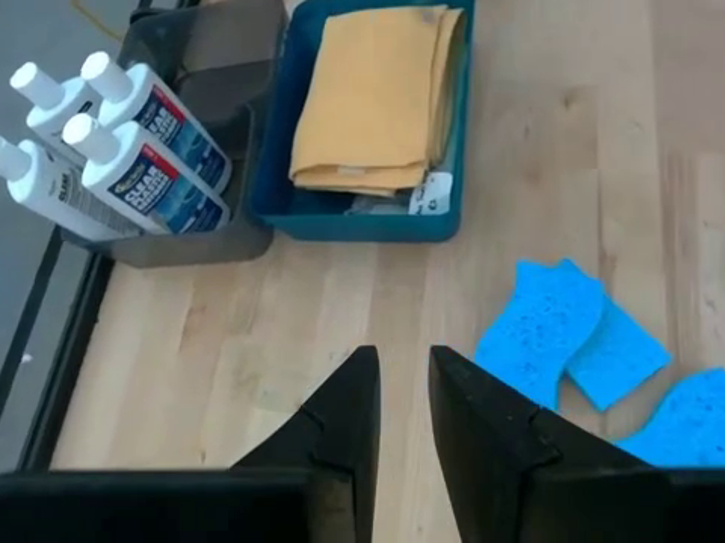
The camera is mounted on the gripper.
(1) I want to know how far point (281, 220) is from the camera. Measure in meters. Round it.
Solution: 0.42 m
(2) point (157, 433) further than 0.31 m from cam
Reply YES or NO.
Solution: YES
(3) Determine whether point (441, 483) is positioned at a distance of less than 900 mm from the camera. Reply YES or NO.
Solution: YES
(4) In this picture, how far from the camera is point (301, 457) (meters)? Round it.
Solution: 0.06 m
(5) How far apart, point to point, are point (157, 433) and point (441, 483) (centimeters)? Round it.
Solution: 26 cm
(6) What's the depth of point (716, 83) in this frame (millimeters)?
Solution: 430 mm
